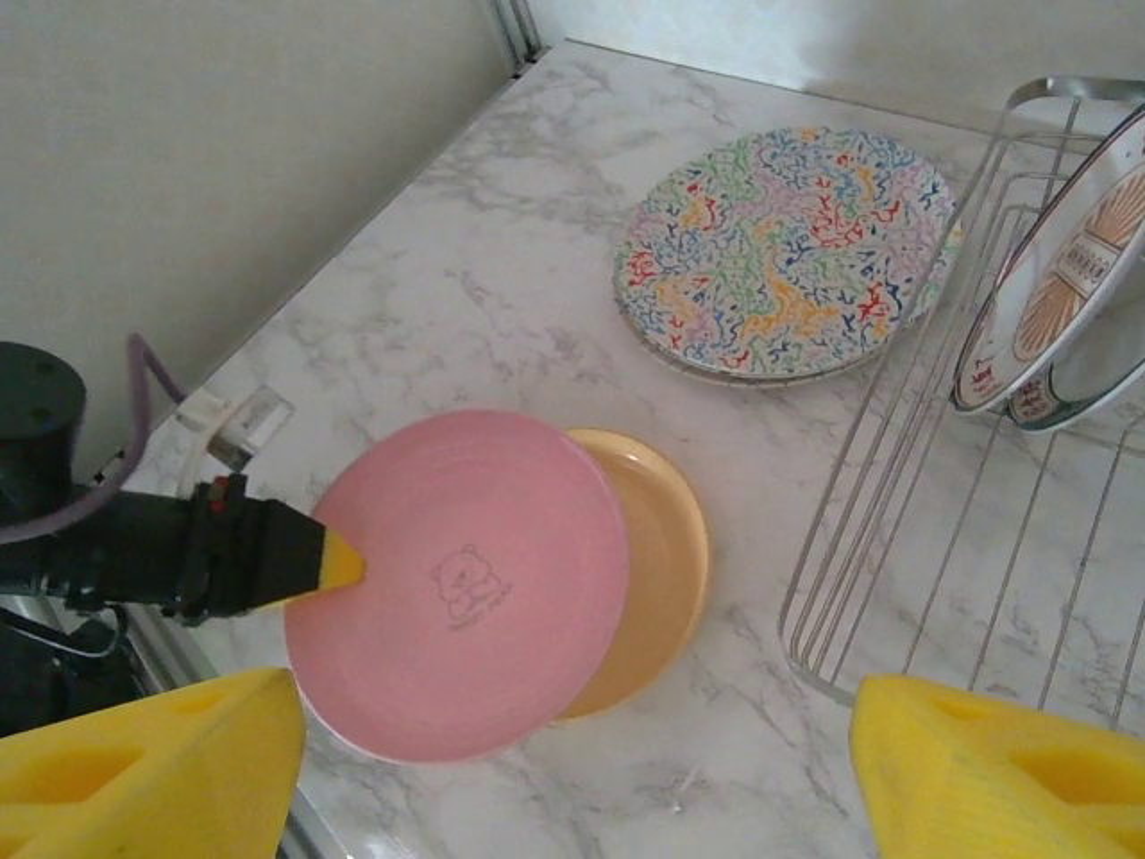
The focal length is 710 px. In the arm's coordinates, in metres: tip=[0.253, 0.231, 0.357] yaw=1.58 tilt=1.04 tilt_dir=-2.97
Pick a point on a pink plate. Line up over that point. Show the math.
Pink plate: at (483, 518)
Going straight down, the gripper lands at: (753, 849)
Gap right in the picture ≈ -0.129 m
Gap up in the picture ≈ 0.168 m
Picture right, in the arm's axes = (cos(yaw), sin(yaw)) = (cos(1.58), sin(1.58)) = (-0.009, 1.000)
Picture up, in the arm's axes = (-sin(yaw), cos(yaw)) = (-1.000, -0.009)
Move = gap right × picture right + gap up × picture up = -0.129 × (-0.009, 1.000) + 0.168 × (-1.000, -0.009) = (-0.167, -0.131) m
New position = tip + move = (0.253, 0.231) + (-0.167, -0.131) = (0.086, 0.100) m
Length of the move = √((-0.167)² + (-0.131)²) = 0.212 m
Lined up before moving (within 0.02 m)? 0.212 ≥ 0.02, so no
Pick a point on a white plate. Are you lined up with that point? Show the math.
White plate: at (1083, 246)
Going straight down, the gripper lands at: (753, 849)
Gap right in the picture ≈ 0.221 m
Gap up in the picture ≈ 0.278 m
Picture right, in the arm's axes = (cos(yaw), sin(yaw)) = (cos(1.58), sin(1.58)) = (-0.009, 1.000)
Picture up, in the arm's axes = (-sin(yaw), cos(yaw)) = (-1.000, -0.009)
Move = gap right × picture right + gap up × picture up = 0.221 × (-0.009, 1.000) + 0.278 × (-1.000, -0.009) = (-0.280, 0.218) m
New position = tip + move = (0.253, 0.231) + (-0.280, 0.218) = (-0.027, 0.449) m
Length of the move = √((-0.280)² + 0.218²) = 0.355 m
Lined up (within 0.02 m)? 0.355 ≥ 0.02, so no
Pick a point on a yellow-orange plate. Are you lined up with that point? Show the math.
Yellow-orange plate: at (657, 500)
Going straight down, the gripper lands at: (753, 849)
Gap right in the picture ≈ -0.035 m
Gap up in the picture ≈ 0.200 m
Picture right, in the arm's axes = (cos(yaw), sin(yaw)) = (cos(1.58), sin(1.58)) = (-0.009, 1.000)
Picture up, in the arm's axes = (-sin(yaw), cos(yaw)) = (-1.000, -0.009)
Move = gap right × picture right + gap up × picture up = -0.035 × (-0.009, 1.000) + 0.200 × (-1.000, -0.009) = (-0.200, -0.037) m
New position = tip + move = (0.253, 0.231) + (-0.200, -0.037) = (0.053, 0.194) m
Length of the move = √((-0.200)² + (-0.037)²) = 0.203 m
Lined up (within 0.02 m)? 0.203 ≥ 0.02, so no
